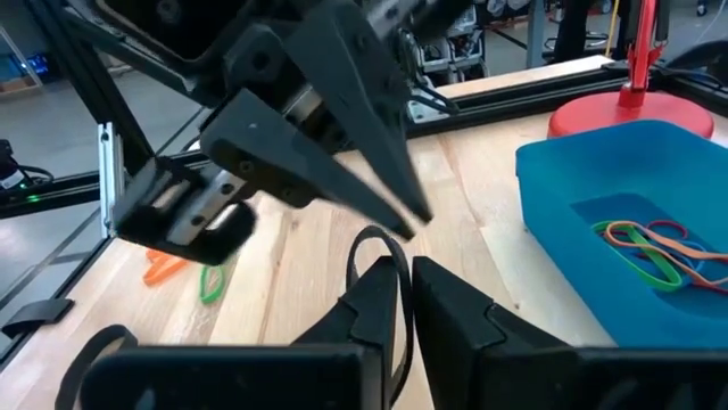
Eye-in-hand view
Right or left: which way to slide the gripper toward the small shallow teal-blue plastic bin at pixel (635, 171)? Right.
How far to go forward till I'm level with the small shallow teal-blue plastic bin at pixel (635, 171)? About 0.219 m.
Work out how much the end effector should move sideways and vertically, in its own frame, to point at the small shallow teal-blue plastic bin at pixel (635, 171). 0.227 m to the right; 0.029 m down.
